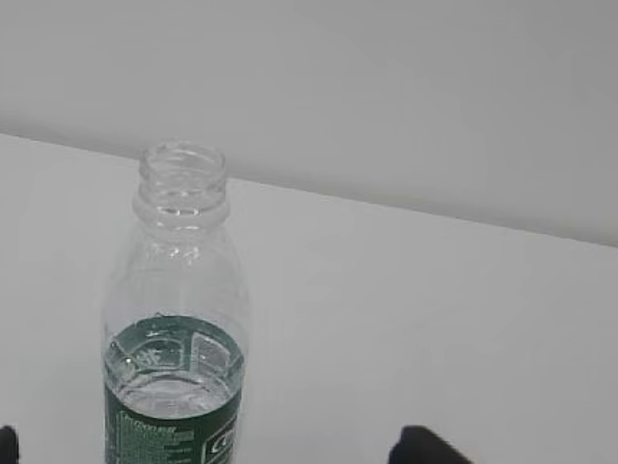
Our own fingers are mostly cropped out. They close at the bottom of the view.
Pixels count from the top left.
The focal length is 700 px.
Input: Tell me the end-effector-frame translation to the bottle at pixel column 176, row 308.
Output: left 0.6 centimeters, down 3.3 centimeters and forward 13.2 centimeters
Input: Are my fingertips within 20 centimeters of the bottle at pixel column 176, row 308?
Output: yep
